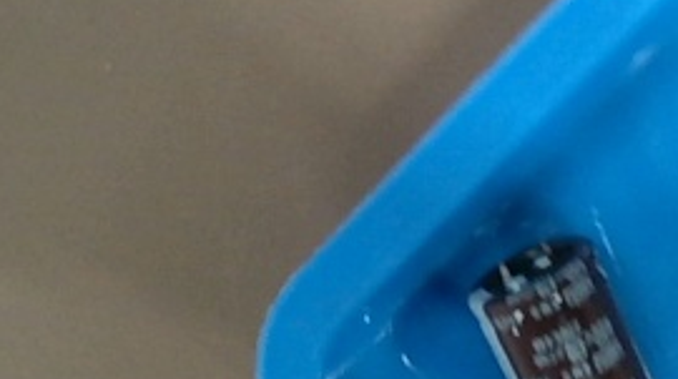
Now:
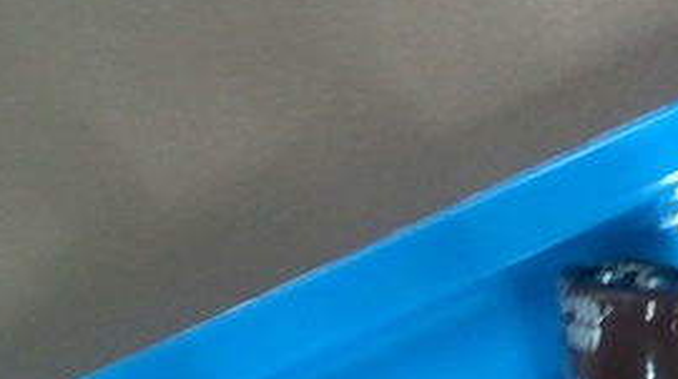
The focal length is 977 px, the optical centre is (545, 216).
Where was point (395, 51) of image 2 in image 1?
out of view
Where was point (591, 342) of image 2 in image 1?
out of view
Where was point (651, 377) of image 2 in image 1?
out of view
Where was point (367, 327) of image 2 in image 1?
out of view
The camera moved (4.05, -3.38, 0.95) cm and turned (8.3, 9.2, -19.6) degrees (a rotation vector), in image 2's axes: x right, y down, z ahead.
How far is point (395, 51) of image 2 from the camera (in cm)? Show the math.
Same point in image 1: out of view, so can't triangulate
Depth by eye ≈ 20.1 cm
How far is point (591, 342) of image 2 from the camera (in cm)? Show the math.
Same point in image 1: out of view, so can't triangulate
Depth by eye ≈ 18.5 cm
